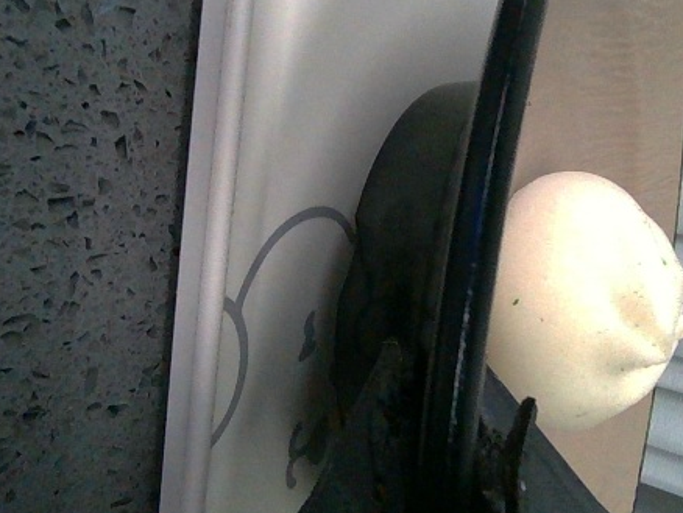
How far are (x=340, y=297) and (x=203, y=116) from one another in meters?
0.059

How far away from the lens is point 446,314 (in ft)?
0.218

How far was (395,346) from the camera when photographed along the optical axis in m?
0.093

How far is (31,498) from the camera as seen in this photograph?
0.090 metres

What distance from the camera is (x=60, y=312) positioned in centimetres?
8.7

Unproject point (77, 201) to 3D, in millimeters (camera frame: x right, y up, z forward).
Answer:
(-36, 8, 86)

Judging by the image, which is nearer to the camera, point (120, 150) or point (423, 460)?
point (423, 460)

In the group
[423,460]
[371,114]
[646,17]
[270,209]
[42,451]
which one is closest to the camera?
[423,460]

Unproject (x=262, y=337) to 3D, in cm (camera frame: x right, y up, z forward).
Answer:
(-1.5, -1.5, 12.0)

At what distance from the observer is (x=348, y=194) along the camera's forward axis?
13.5 centimetres

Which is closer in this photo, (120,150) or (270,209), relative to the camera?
(120,150)

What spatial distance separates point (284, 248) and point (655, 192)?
164mm

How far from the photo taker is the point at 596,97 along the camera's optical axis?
17.5 centimetres

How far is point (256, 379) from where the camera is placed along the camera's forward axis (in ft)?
0.397

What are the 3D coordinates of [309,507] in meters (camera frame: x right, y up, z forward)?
(-0.003, -0.026, 0.066)

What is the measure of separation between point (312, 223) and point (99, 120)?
0.165ft

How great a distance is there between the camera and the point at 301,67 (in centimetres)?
11.4

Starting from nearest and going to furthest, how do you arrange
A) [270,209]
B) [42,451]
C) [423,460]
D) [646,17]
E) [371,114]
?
[423,460] < [42,451] < [270,209] < [371,114] < [646,17]

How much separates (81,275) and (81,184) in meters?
0.013

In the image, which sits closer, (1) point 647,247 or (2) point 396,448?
(2) point 396,448

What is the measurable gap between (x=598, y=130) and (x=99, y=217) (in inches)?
5.96

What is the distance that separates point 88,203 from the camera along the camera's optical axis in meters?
0.088

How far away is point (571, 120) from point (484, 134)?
120mm
